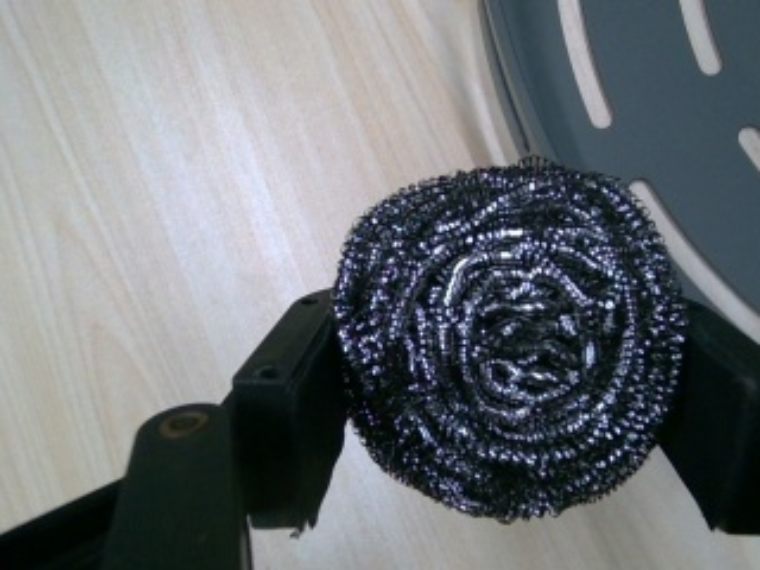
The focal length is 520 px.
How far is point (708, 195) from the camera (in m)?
0.174
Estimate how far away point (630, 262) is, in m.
0.066
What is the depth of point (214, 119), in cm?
18.7
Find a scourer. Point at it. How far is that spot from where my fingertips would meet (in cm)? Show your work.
Where the fingertips would meet: pixel (484, 314), depth ≈ 11.2 cm
Scourer: pixel (509, 307), depth ≈ 6.5 cm
Ahead = object depth - fingertip depth = 6.5 - 11.2 = -4.7 cm
Right of the fingertips ≈ -0.1 cm
Down from the fingertips ≈ -0.4 cm
Total distance = √(ahead² + right² + down²) = √((-4.7)² + (-0.1)² + (-0.4)²) = 4.7 cm
